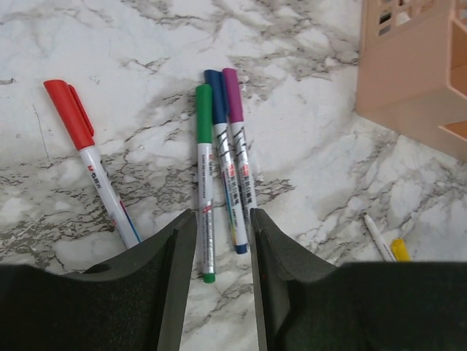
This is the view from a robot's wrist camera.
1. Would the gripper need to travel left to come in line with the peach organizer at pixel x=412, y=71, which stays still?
No
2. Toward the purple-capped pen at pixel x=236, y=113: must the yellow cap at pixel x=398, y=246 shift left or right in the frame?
Left
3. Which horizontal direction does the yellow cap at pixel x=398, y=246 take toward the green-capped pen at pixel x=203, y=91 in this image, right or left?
Left
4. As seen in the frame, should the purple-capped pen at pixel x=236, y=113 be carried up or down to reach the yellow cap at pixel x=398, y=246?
Down
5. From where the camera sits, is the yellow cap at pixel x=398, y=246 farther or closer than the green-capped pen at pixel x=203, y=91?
Farther
